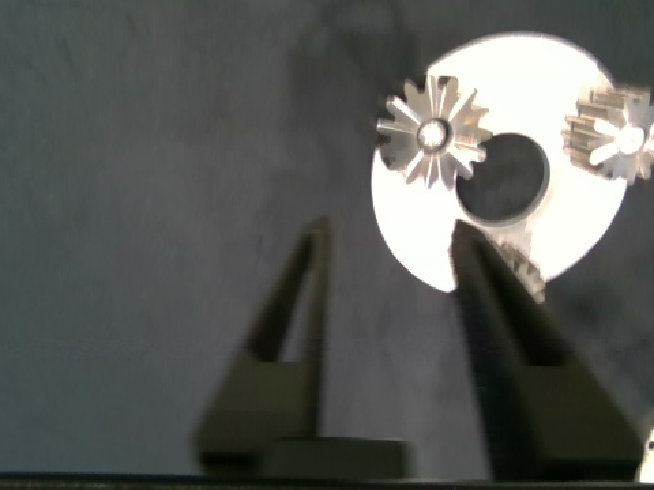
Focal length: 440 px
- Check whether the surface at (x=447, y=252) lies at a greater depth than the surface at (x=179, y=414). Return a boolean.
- false
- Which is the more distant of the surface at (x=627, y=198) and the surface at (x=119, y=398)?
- the surface at (x=119, y=398)
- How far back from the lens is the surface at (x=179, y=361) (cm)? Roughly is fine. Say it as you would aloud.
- twenty-eight centimetres
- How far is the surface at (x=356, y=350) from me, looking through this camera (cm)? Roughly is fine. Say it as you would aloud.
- twenty-seven centimetres
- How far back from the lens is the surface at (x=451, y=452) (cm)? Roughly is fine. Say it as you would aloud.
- thirty-one centimetres
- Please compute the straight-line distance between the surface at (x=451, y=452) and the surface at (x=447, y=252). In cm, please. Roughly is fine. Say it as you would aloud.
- sixteen centimetres
